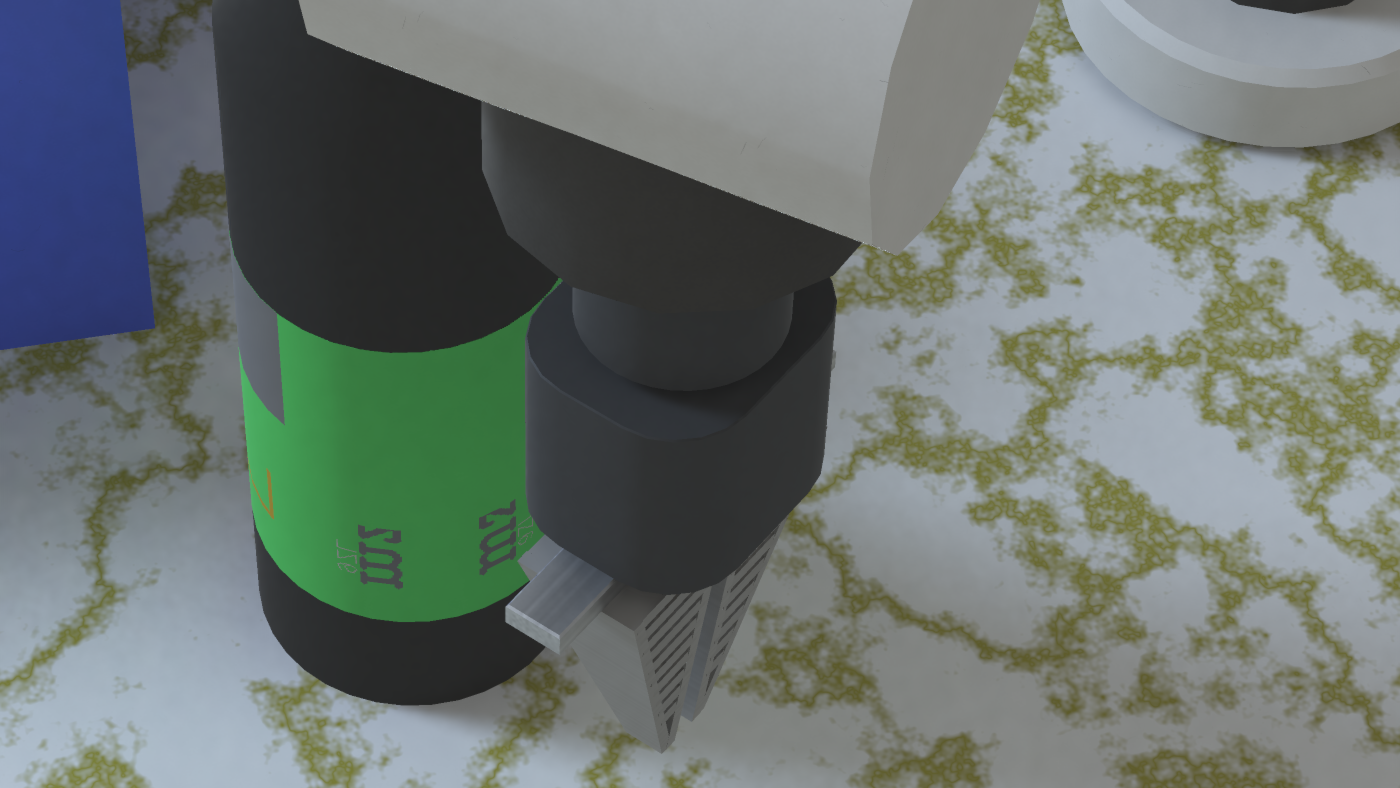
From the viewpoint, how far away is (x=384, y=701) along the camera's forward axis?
1.17 m

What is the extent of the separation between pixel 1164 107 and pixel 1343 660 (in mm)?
203

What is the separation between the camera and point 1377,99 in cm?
129.4

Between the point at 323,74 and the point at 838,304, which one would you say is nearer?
the point at 323,74

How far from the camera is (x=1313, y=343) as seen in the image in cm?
126.0

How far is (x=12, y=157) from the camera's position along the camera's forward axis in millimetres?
1179

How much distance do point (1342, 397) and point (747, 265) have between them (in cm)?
52.4

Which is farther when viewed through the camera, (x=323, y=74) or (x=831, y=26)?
(x=323, y=74)

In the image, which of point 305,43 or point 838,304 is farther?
point 838,304

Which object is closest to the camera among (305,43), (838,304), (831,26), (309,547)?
(831,26)

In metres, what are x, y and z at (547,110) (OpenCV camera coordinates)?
(-0.026, -0.048, 0.725)

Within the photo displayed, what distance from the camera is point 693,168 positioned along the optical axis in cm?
72.0

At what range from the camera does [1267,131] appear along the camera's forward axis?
4.257ft

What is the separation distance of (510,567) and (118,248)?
16.7cm

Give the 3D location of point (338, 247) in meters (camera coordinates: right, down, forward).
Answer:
(-0.087, -0.035, 1.020)

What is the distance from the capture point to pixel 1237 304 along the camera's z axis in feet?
4.16

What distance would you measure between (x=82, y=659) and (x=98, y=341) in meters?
0.11

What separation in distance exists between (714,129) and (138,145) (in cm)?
61.5

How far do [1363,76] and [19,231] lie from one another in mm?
404

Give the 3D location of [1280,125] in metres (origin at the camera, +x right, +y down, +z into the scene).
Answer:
(0.177, -0.082, 1.295)

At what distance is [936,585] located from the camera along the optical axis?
1.20 metres

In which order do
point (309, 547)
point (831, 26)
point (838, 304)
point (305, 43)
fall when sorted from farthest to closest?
point (838, 304)
point (309, 547)
point (305, 43)
point (831, 26)

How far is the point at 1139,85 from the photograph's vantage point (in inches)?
51.44
